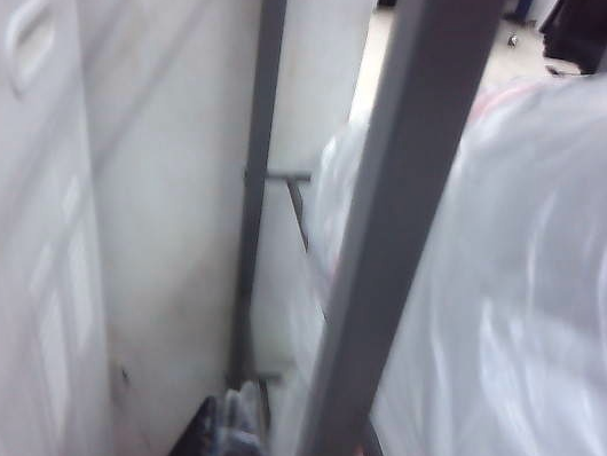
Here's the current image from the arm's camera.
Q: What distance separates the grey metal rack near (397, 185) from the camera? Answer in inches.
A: 5.4
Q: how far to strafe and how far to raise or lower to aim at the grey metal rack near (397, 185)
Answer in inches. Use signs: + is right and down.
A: 1.7, -0.5
